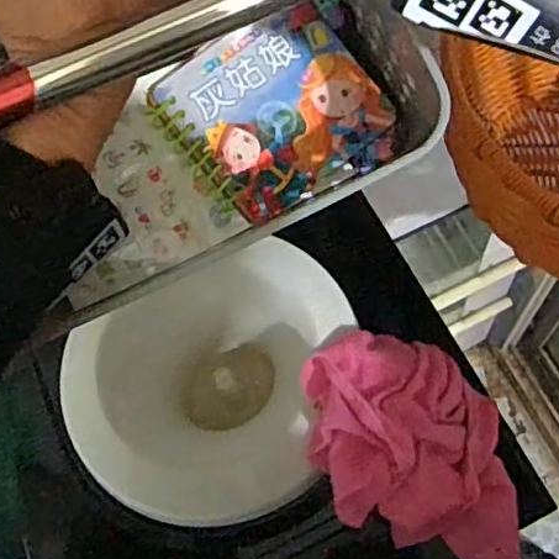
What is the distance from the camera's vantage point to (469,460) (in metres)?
0.389

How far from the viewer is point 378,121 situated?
1.216 ft

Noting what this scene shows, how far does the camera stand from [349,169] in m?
0.381

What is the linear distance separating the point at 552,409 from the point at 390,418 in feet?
3.686

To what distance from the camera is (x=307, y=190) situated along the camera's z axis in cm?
36.8

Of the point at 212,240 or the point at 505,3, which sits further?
the point at 212,240

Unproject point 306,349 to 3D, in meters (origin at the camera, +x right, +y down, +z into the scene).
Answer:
(0.017, 0.045, 0.436)

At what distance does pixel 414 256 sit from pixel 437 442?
65.3 centimetres

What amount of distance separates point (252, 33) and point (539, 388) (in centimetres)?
119.1

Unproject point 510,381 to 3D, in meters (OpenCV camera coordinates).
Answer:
(0.495, 0.220, 1.449)

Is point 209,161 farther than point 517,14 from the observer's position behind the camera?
Yes

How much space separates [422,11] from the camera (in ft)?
0.736

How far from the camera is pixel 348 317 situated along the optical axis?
0.442 meters

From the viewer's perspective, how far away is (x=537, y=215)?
0.382 metres

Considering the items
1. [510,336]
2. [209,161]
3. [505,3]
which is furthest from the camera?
[510,336]

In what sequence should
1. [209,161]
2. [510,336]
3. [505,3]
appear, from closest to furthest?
1. [505,3]
2. [209,161]
3. [510,336]

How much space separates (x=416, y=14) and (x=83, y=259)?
0.581 feet

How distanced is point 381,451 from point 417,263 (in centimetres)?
67.1

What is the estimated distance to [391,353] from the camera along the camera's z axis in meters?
0.410

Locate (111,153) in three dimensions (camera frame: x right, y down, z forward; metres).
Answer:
(-0.089, -0.067, 0.371)

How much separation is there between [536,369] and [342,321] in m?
1.059

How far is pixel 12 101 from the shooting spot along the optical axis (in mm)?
233
